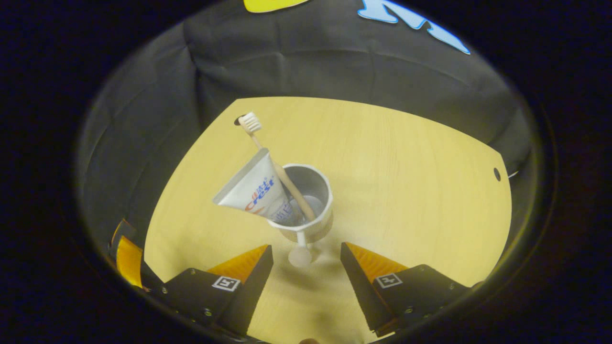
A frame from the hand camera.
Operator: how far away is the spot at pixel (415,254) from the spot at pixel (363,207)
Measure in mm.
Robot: 142 millimetres.
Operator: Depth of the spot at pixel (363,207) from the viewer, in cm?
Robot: 23.7 centimetres.
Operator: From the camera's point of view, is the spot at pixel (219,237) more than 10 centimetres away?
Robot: Yes.
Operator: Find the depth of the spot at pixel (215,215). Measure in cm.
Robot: 25.0 centimetres.
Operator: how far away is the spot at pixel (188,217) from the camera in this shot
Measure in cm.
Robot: 24.9 centimetres.
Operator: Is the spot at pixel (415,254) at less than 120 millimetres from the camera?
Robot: No.
